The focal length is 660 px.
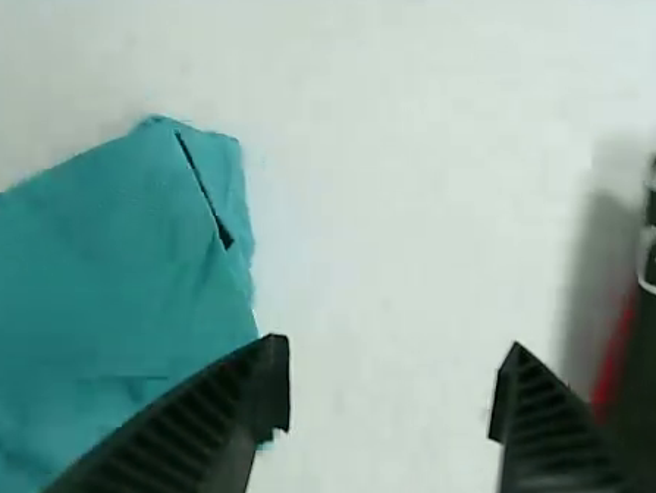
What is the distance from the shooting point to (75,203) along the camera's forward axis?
0.255m

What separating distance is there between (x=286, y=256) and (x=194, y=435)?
175 millimetres

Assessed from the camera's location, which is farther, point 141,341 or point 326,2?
point 326,2

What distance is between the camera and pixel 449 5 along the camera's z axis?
30.0 centimetres

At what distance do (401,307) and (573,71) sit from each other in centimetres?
12.9

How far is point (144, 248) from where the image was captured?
252mm

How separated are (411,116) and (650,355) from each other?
0.440ft

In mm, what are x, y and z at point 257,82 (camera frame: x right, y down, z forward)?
(-31, -72, 293)

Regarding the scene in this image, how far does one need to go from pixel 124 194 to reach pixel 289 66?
0.310 ft

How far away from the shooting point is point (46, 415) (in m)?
0.243

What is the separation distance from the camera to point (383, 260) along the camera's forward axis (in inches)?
10.76

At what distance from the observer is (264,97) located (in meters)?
0.292

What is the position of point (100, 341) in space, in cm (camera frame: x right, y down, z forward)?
(-8.5, 3.5, 24.7)

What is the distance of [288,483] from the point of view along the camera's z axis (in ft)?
0.829

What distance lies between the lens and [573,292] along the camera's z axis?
268 mm
